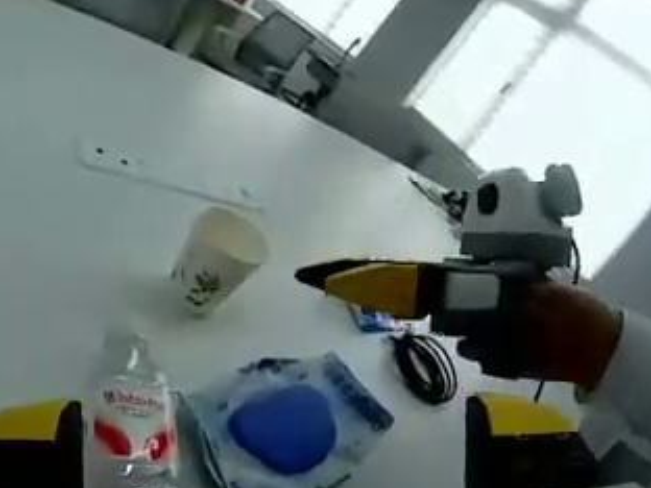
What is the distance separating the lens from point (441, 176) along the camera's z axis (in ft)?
8.964

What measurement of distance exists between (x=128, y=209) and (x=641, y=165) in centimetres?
250.9

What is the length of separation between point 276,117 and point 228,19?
2717 mm

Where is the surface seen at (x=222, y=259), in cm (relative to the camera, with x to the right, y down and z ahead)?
(-8.2, 1.3, 34.5)

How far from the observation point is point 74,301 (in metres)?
0.297

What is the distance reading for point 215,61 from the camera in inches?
113.31

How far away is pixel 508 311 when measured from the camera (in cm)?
25.5

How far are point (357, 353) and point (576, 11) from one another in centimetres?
283.1

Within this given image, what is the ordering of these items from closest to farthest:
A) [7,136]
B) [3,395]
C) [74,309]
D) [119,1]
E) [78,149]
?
[3,395], [74,309], [7,136], [78,149], [119,1]

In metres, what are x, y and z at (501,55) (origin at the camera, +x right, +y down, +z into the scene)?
(1.200, -1.210, 2.552)

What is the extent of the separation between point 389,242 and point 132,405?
2.401 ft

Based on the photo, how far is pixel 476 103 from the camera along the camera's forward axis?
2.655m

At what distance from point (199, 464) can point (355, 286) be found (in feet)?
0.556

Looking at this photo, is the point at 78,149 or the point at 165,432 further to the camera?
the point at 78,149

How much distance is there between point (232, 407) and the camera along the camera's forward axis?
0.322 m

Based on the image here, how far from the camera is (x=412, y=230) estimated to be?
110.8cm

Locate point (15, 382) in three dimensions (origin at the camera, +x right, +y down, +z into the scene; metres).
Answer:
(-0.190, 0.092, 0.215)

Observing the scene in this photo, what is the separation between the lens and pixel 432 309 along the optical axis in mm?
242

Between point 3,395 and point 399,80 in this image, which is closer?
point 3,395

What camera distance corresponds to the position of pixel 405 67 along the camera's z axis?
2.990 meters

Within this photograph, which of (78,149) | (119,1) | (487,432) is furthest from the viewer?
(119,1)

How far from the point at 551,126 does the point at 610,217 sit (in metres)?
0.654

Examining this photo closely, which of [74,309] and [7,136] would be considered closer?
[74,309]
